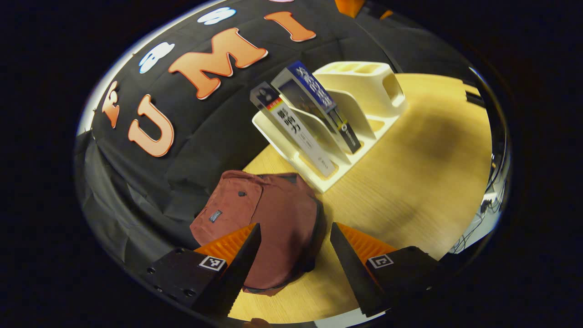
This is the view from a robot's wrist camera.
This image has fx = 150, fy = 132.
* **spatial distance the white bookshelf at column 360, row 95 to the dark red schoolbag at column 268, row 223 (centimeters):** 40.0
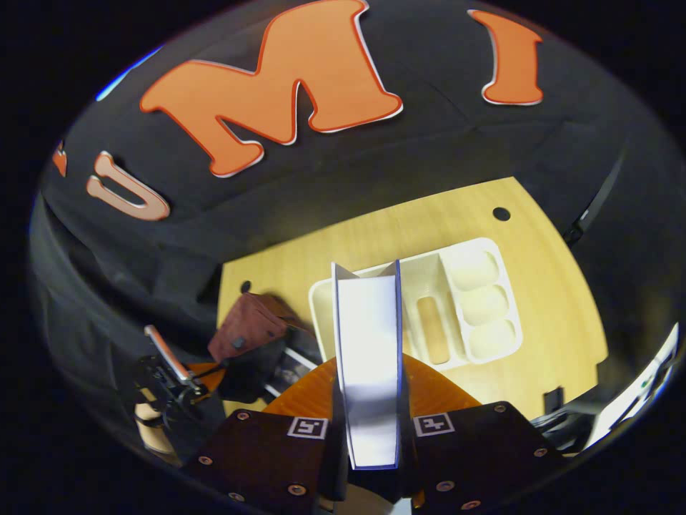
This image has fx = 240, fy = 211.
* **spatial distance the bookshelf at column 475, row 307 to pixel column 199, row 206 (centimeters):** 61.6
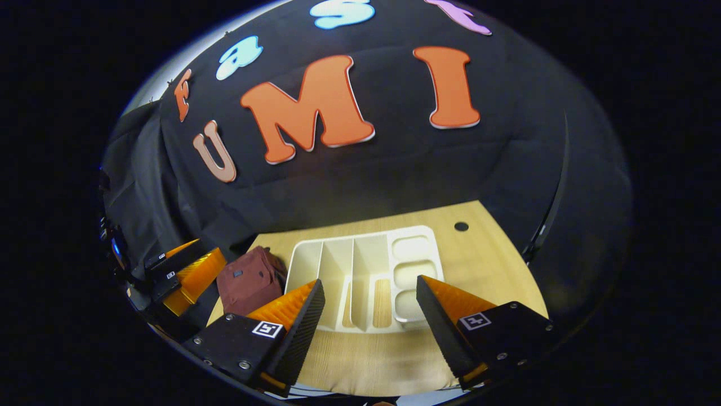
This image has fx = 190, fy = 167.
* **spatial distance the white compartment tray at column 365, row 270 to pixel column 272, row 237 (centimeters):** 55.5
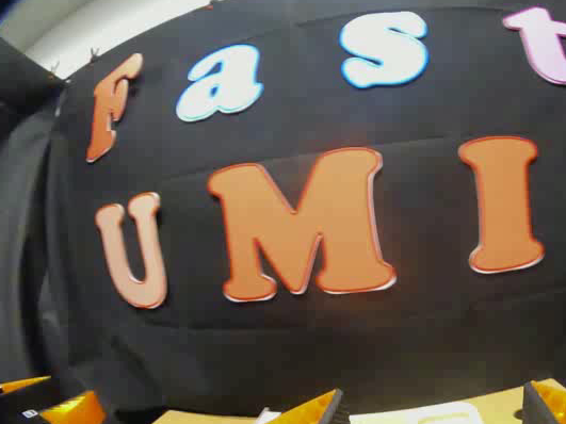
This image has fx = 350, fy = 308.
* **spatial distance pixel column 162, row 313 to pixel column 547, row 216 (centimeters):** 88.4
